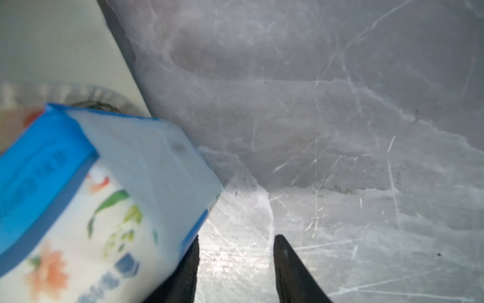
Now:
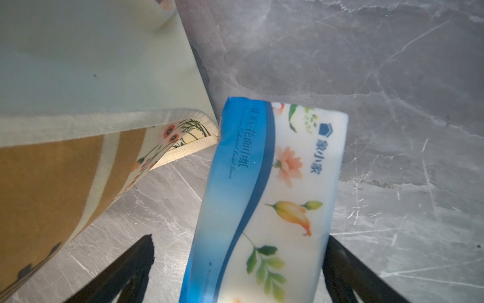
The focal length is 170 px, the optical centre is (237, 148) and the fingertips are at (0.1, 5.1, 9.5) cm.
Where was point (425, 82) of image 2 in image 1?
[395, 68]
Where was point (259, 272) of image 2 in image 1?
out of view
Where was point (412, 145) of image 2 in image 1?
[378, 144]
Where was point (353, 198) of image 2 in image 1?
[312, 206]
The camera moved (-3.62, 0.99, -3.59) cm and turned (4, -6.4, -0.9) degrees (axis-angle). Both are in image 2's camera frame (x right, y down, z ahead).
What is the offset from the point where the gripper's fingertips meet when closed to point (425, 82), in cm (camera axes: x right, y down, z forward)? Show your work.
In image 1: (395, 68)
Lens distortion: small
With the camera's turn undone = (395, 68) rotated by (-4, 6.4, 0.9) degrees = (430, 76)
Parallax in y = 76 − 82 = -6 px, too small to triangulate
Depth by eye ≈ 15.3 cm
Right of the camera ≈ 17.0 cm
Down from the camera ≈ -5.6 cm
From the fingertips = (right, down, depth) − fingertips = (17.0, -5.6, 15.3) − (0.1, 5.1, 9.5) = (16.9, -10.7, 5.8) cm
Between the fingers? no
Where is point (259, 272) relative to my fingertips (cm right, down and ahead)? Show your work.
In image 1: out of view, so can't triangulate
Depth by eye ≈ 8.1 cm
Right of the camera ≈ 1.1 cm
Down from the camera ≈ 5.5 cm
From the fingertips = (right, down, depth) − fingertips = (1.1, 5.5, 8.1) − (0.1, 5.1, 9.5) = (1.0, 0.4, -1.4) cm
Between the fingers? yes
